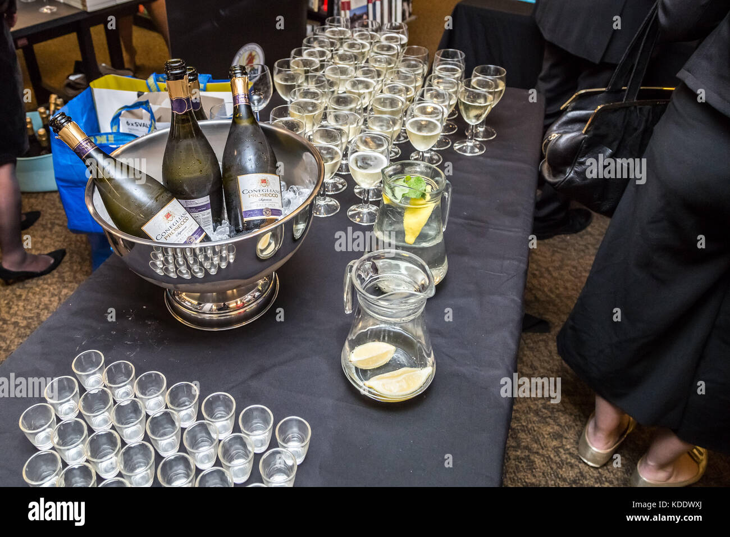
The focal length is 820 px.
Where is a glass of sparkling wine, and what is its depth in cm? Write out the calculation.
Pixel: (367, 172)
Edges: (361, 223), (372, 132)
Span in the image = sqrt((372 - 361)^2 + (223 - 132)^2) = 92 px
True span ≈ 16.6 cm
Depth = focal length * true span / span in the image = 820 * 16.6 / 92 = 148.0 cm
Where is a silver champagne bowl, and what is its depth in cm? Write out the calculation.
Pixel: (219, 262)
Edges: (153, 282), (322, 165)
Span in the image = sqrt((322 - 153)^2 + (282 - 165)^2) = 206 px
True span ≈ 30.1 cm
Depth = focal length * true span / span in the image = 820 * 30.1 / 206 = 119.8 cm
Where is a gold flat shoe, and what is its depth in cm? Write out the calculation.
Pixel: (696, 457)
Edges: (632, 485), (707, 462)
Span in the image = sqrt((707 - 632)^2 + (485 - 462)^2) = 78 px
True span ≈ 17.6 cm
Depth = focal length * true span / span in the image = 820 * 17.6 / 78 = 185.0 cm
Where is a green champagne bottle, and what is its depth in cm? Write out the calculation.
Pixel: (190, 155)
Edges: (169, 60), (209, 235)
Span in the image = sqrt((209 - 169)^2 + (235 - 60)^2) = 180 px
True span ≈ 28.9 cm
Depth = focal length * true span / span in the image = 820 * 28.9 / 180 = 131.7 cm
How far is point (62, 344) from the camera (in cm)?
123.3
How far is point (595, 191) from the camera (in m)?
1.64
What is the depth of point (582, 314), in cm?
169.7
